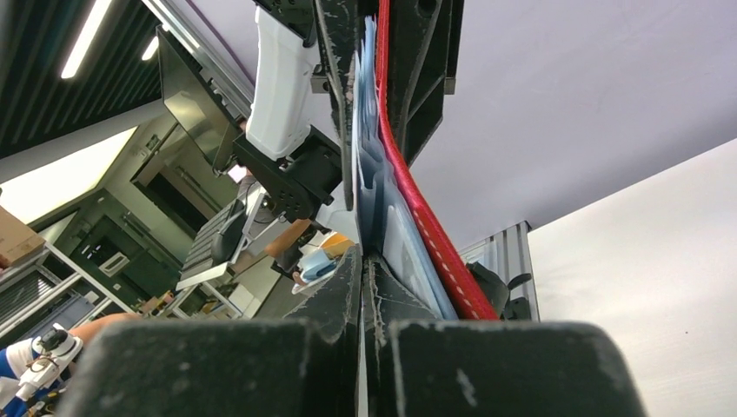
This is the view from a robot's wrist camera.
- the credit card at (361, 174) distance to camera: 13.0 cm
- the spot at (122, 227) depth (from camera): 480.5 cm
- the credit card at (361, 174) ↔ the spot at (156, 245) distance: 558.4 cm
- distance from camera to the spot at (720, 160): 52.8 cm
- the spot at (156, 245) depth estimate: 494.5 cm
